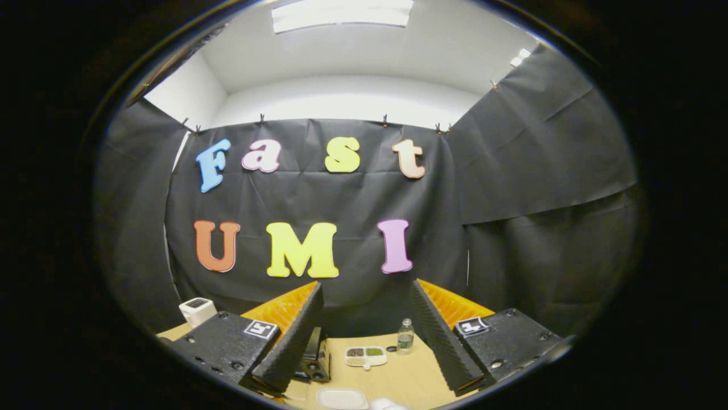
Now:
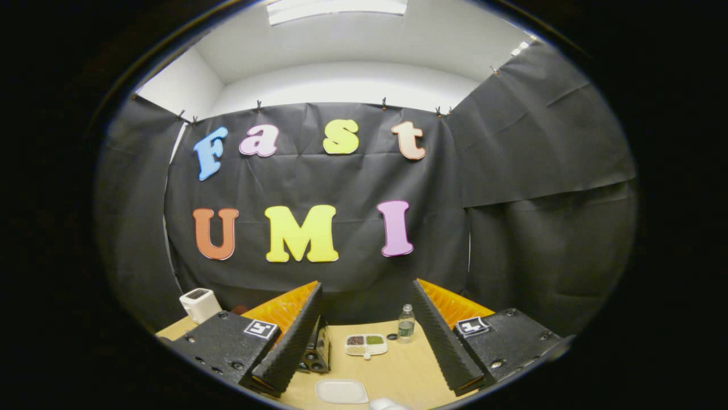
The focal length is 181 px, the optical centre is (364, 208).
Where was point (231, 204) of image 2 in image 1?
[233, 218]
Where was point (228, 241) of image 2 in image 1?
[229, 254]
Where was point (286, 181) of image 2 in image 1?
[288, 198]
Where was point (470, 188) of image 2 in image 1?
[469, 205]
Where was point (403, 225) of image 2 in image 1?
[403, 243]
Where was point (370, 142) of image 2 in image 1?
[371, 160]
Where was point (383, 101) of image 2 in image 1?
[384, 118]
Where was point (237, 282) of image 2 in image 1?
[237, 294]
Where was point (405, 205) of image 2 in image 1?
[404, 223]
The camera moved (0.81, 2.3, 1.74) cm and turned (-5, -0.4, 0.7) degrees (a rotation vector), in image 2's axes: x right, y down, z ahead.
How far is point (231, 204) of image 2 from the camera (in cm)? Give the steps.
Same point in image 1: (233, 218)
Lens distortion: too large to triangulate
Estimated depth: about 71.0 cm
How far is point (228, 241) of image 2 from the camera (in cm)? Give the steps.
Same point in image 1: (229, 254)
Lens distortion: too large to triangulate
Estimated depth: about 67.9 cm
